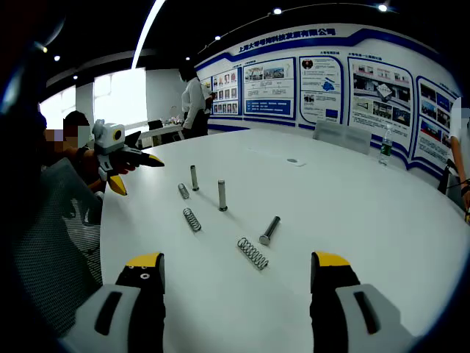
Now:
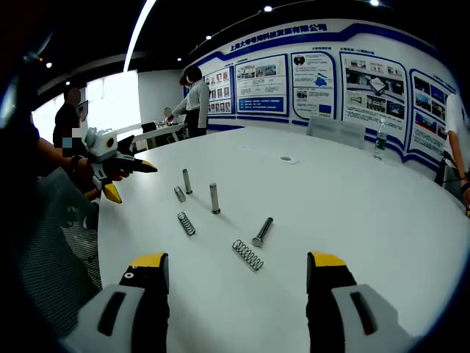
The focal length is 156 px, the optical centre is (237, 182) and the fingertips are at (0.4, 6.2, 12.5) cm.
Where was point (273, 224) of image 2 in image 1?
[280, 223]
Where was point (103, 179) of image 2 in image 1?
[109, 170]
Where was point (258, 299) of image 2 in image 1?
[261, 298]
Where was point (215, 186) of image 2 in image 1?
[223, 183]
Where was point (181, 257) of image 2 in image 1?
[183, 254]
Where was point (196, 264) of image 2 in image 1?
[200, 261]
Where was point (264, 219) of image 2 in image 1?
[271, 218]
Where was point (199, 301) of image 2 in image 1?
[201, 299]
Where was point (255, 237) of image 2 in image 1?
[262, 235]
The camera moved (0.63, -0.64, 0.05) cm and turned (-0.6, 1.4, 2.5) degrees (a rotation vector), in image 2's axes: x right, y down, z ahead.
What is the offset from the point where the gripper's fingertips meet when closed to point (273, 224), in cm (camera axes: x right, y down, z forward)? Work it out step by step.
Match in image 1: (280, 223)
Lens distortion: small
With the camera's turn undone = (280, 223) rotated by (0.6, -1.4, -2.5) degrees = (278, 219)
Shift in x = 278 - 273 = 5 px, too small to triangulate
Estimated depth ≈ 25.1 cm
Right of the camera ≈ 6.1 cm
Down from the camera ≈ 7.1 cm
Offset = (right, down, depth) - fingertips = (6.1, 7.1, 25.1) - (0.4, 6.2, 12.5) = (5.7, 0.9, 12.6) cm
Between the fingers? no
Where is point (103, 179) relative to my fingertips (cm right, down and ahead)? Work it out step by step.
Match in image 1: (109, 170)
Lens distortion: too large to triangulate
Estimated depth ≈ 20.5 cm
Right of the camera ≈ -24.4 cm
Down from the camera ≈ -0.5 cm
Offset = (right, down, depth) - fingertips = (-24.4, -0.5, 20.5) - (0.4, 6.2, 12.5) = (-24.8, -6.7, 8.0) cm
Between the fingers? no
